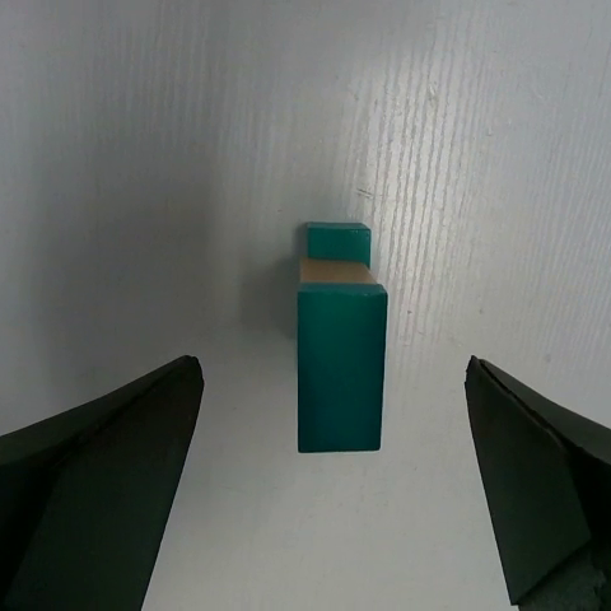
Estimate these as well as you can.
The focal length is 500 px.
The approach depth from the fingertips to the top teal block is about 6.4 cm.
